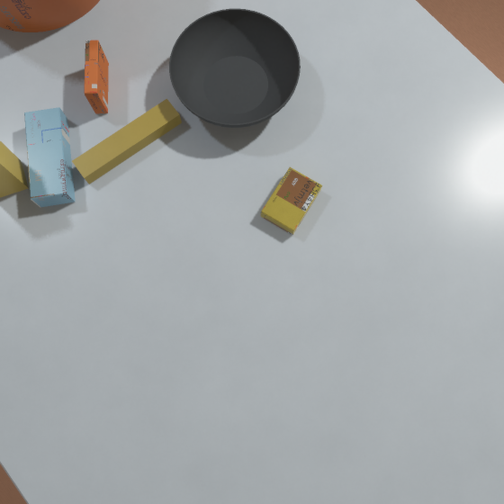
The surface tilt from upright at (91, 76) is 89 deg.
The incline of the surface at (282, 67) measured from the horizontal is 42 deg.
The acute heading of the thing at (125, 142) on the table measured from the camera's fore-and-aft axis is 54 deg.
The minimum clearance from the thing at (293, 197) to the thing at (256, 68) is 4.8 cm.
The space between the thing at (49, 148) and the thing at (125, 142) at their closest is 0.5 cm.
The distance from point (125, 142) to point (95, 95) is 5.0 cm.
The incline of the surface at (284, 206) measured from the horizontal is 0 deg.
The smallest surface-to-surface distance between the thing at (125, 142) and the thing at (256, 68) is 1.2 cm.
